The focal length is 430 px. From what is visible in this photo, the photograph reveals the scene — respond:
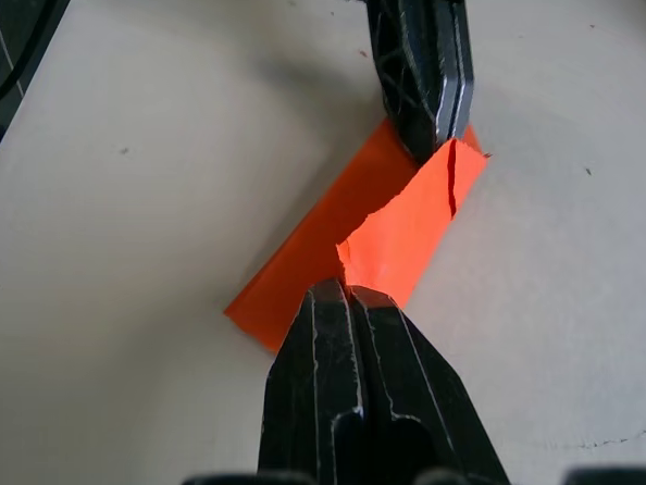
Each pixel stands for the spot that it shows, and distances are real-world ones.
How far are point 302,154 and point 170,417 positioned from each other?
0.089 metres

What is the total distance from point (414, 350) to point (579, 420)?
84mm

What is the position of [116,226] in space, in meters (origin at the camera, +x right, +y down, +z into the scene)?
(-0.054, -0.004, 0.110)

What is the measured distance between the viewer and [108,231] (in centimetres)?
10.9

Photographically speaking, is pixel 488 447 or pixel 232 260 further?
pixel 232 260

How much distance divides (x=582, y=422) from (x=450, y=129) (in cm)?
9.6

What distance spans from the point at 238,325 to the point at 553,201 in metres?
0.135

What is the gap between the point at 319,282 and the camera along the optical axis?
4.37 inches

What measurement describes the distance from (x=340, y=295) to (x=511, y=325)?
0.068 m

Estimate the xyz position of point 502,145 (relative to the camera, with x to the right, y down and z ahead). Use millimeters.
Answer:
(75, -41, 178)

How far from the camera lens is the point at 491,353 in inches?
4.86

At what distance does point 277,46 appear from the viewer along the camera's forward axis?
0.553 feet

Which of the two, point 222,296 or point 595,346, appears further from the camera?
point 595,346

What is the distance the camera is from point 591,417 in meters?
0.122

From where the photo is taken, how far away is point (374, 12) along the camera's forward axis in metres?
0.142

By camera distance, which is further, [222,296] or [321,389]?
[222,296]

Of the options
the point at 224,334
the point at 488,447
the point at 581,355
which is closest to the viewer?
the point at 488,447

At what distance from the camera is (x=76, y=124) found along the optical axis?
122 millimetres

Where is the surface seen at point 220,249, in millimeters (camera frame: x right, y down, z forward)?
(-28, 2, 116)

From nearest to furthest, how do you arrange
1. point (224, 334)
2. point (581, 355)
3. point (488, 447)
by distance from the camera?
point (488, 447) → point (224, 334) → point (581, 355)

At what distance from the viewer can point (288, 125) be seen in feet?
0.485

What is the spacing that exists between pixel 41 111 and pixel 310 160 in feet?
0.267

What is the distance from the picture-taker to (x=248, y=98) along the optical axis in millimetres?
149
